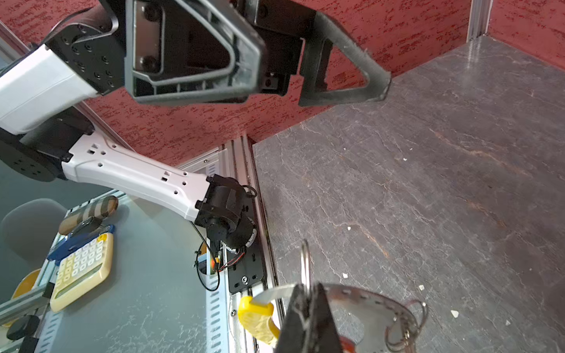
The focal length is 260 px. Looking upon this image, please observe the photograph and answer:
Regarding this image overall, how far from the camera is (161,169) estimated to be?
440 mm

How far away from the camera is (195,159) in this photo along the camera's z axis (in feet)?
2.567

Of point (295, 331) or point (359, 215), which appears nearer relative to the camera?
point (295, 331)

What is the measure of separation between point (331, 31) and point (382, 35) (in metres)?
0.590

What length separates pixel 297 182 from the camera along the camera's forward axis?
59.5 centimetres

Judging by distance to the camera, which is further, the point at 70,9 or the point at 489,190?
the point at 70,9

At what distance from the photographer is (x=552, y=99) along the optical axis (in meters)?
0.473

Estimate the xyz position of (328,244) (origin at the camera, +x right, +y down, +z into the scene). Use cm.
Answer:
(8.6, 11.3, 48.4)

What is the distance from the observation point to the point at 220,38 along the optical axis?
0.315 feet

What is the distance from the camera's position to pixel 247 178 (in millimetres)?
659

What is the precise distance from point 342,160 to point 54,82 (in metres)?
0.480

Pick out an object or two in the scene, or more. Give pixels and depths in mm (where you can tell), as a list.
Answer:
- keyring (410,335)
- calculator (82,273): 631 mm

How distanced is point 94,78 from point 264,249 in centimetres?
37.9

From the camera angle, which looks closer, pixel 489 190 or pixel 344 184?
pixel 489 190

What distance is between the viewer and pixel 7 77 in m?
0.282

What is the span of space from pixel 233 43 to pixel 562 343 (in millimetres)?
469

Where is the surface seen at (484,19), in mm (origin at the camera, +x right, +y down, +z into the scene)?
(560, -406, 647)

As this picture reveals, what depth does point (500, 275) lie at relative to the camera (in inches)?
14.14
